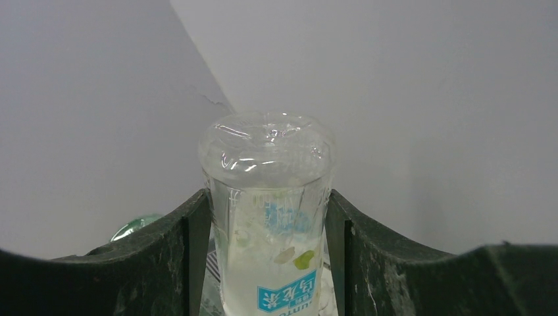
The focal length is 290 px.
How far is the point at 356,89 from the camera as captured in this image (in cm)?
29.5

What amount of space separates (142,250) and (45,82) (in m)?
0.370

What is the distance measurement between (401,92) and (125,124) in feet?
1.160

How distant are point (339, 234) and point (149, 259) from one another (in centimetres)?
6.4

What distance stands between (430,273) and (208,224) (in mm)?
103

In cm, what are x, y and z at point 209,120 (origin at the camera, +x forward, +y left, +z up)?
(47.3, 11.9, 6.5)

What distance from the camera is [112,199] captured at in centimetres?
40.6

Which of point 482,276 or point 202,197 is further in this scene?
point 202,197

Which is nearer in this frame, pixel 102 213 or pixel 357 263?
pixel 357 263

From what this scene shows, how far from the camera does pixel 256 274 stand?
0.132 metres

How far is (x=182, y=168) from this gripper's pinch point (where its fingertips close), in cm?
34.7

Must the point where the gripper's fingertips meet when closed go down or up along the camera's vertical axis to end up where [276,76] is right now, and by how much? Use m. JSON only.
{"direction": "up", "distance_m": 0.125}

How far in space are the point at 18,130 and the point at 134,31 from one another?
0.596 feet

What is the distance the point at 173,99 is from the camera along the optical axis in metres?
0.426

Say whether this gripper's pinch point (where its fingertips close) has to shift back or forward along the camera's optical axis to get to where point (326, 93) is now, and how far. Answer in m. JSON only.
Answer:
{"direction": "forward", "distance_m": 0.175}

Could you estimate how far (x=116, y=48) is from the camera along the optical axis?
0.367 metres

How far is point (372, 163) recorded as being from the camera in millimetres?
348

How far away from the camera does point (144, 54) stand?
39.0 cm

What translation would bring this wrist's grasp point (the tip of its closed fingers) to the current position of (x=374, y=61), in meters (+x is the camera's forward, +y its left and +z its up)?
(0.117, -0.094, 0.110)

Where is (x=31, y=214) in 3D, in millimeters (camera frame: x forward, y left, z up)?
(351, 311, -68)

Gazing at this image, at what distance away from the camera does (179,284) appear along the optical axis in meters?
0.093

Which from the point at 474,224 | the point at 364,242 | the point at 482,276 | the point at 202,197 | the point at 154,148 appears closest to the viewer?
the point at 482,276

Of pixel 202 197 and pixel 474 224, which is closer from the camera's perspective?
pixel 202 197

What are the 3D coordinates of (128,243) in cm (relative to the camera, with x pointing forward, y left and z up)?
(8.1, 4.4, -2.4)

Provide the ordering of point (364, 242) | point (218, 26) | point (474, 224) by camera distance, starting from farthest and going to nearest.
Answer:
point (218, 26) → point (474, 224) → point (364, 242)

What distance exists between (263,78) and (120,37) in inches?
7.60

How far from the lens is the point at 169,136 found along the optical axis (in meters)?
0.437
